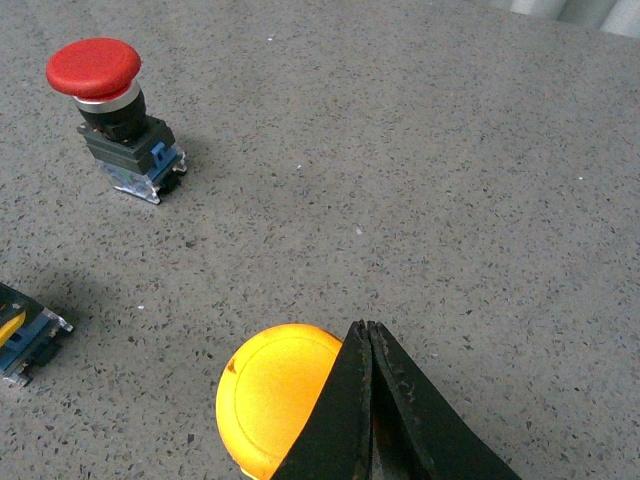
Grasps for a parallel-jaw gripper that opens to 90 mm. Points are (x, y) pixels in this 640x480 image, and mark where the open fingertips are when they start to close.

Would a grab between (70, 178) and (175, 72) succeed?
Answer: Yes

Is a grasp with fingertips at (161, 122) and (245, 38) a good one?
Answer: No

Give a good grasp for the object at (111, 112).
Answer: [[52, 136], [176, 95]]

